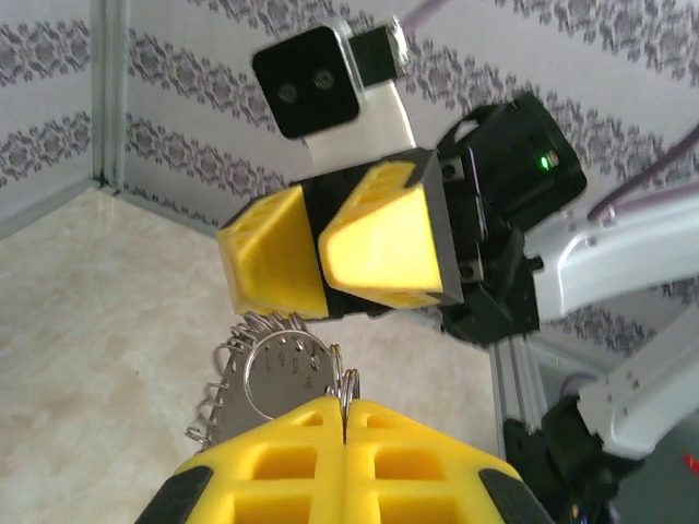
Please verify whether the lens is less than 1400mm from pixel (497,411). (Y/N)
=> Y
Which is nearer to the camera, would you say: the round stamped tag at (286,369) or pixel (173,213)?
=> the round stamped tag at (286,369)
What is the distance between pixel (688,366) and the round stamped tag at (286,369), measured point to point?
=> approximately 391mm
Which is the far one, pixel (458,43) or pixel (482,349)?
=> pixel (482,349)
how far apart pixel (546,369) and pixel (497,411)
=> approximately 170mm
